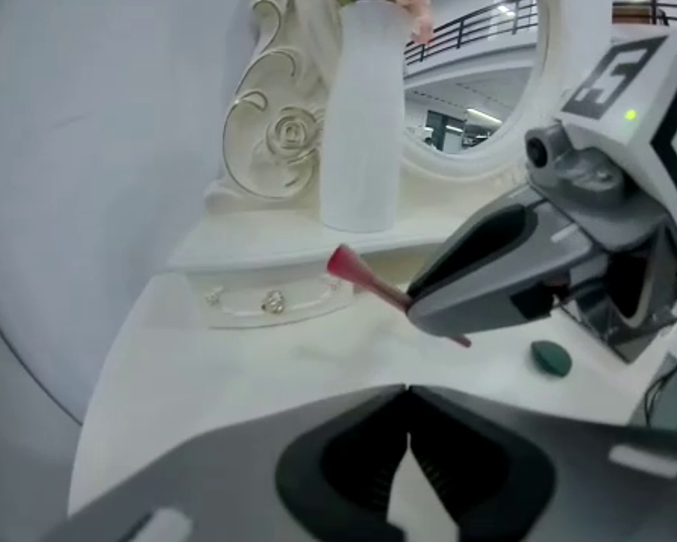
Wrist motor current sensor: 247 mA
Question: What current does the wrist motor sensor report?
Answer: 247 mA

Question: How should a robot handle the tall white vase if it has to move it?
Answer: Grip gently and keep it upright.

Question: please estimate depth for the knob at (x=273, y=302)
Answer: 23.3 centimeters.

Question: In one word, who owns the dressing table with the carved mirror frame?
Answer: Unknown

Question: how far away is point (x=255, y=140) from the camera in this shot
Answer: 26.2 centimeters.

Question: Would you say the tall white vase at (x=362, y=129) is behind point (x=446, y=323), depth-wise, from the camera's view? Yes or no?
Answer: Yes.

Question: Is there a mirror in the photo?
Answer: Yes, behind the vase.

